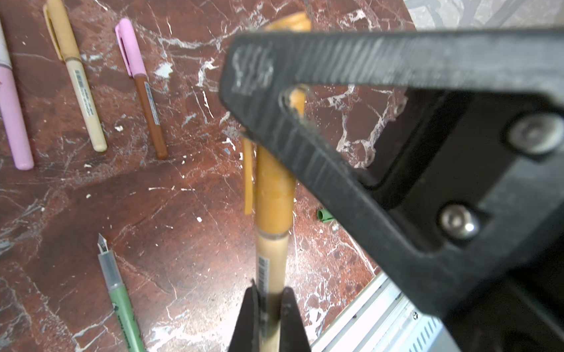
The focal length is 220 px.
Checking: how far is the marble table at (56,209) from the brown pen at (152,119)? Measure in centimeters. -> About 10.6 centimetres, straight-line.
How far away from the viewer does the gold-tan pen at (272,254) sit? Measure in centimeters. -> The gold-tan pen at (272,254) sits about 8.1 centimetres away.
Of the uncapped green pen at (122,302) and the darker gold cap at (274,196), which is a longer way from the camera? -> I think the uncapped green pen.
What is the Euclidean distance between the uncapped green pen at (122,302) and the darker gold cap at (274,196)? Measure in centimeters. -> 19.5 centimetres
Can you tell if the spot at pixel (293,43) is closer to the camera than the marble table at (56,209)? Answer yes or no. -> yes
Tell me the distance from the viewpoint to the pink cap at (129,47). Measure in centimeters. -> Somewhere near 21.7 centimetres.
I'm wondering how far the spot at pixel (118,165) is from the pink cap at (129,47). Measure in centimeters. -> Approximately 11.3 centimetres.
